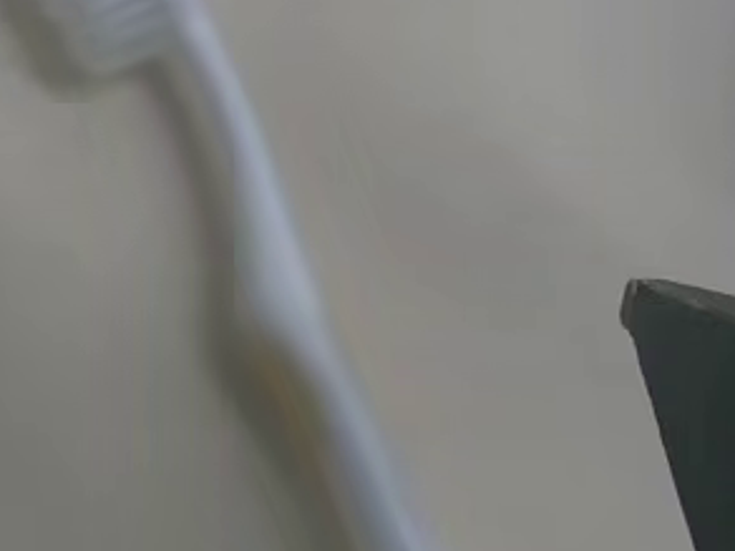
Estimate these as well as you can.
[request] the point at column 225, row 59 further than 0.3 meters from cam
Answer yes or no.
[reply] no
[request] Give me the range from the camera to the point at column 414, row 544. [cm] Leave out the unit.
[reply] 13
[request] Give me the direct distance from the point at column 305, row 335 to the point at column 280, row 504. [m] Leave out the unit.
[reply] 0.02
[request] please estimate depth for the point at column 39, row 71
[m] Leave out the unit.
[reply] 0.14
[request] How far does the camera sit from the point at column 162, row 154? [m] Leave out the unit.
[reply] 0.14
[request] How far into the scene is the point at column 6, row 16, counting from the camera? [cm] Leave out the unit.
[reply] 14
